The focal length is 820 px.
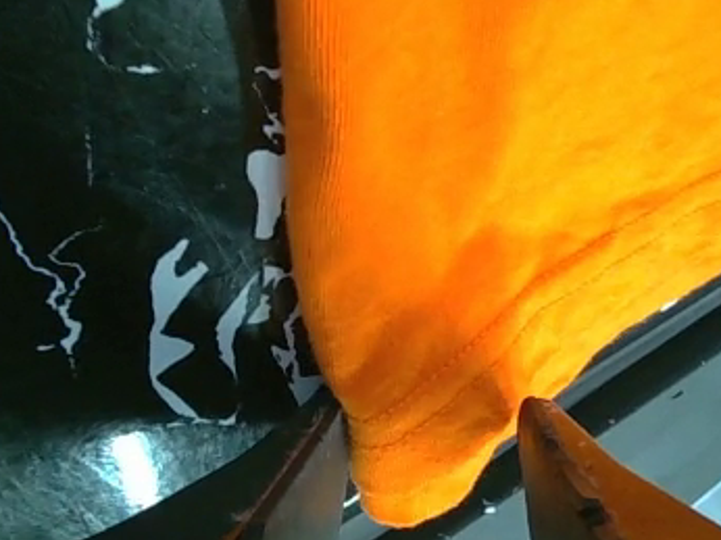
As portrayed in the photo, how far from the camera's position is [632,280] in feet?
0.549

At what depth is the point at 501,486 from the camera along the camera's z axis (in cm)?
22.1

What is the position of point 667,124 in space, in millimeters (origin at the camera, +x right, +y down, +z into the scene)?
(58, -27, 149)

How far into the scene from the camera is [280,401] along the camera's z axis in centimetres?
14.1

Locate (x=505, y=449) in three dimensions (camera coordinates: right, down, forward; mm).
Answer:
(39, 48, 214)

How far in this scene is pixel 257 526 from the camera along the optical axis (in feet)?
0.284

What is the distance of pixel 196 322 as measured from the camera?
0.390 ft

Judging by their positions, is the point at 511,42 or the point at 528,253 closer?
the point at 511,42

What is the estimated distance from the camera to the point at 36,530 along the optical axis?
12.3 centimetres

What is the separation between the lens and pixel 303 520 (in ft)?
0.374

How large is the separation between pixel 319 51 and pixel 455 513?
0.497ft

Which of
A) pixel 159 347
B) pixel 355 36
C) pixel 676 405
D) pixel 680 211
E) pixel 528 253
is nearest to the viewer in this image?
pixel 355 36

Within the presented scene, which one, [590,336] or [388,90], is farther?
[590,336]

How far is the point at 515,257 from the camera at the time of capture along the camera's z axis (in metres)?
0.143

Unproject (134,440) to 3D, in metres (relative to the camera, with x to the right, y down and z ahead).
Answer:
(-0.034, 0.026, 0.125)

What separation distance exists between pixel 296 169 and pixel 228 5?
2.3cm

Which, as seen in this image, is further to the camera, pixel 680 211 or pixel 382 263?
pixel 680 211

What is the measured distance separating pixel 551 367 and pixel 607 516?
3.15 inches

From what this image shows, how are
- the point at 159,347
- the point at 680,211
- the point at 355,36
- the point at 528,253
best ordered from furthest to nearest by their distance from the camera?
the point at 680,211
the point at 528,253
the point at 159,347
the point at 355,36

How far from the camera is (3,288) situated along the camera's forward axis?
0.098 meters

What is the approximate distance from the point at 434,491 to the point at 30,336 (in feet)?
0.273

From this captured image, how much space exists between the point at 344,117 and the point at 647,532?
0.060 meters

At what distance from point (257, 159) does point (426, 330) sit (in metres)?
0.044
